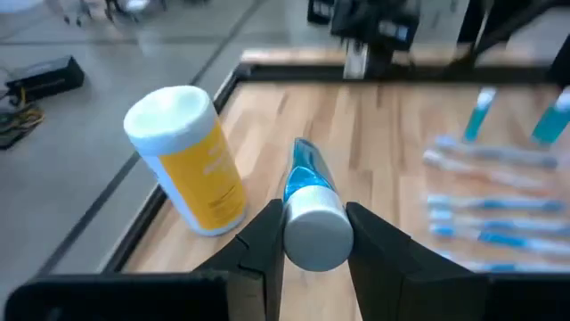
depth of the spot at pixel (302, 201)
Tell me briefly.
Roughly 0.093 meters from the viewpoint.

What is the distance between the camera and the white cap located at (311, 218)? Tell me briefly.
Depth: 0.085 meters.

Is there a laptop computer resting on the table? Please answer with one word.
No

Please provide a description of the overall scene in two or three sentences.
A black gripper holds a bottle with a white cap and blue colouring above a light wooden table. A white and yellow canister stands to the left, while several slender wrapped items and small teal objects lie to the right. A grey floor and some dark equipment are visible in the blurred background.

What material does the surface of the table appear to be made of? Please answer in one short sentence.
The surface of the table appears to be made of wood.

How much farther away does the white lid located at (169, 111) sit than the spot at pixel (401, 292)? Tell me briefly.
Estimated 0.314 meters.

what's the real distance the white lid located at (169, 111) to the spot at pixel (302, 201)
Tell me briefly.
Around 0.332 meters.

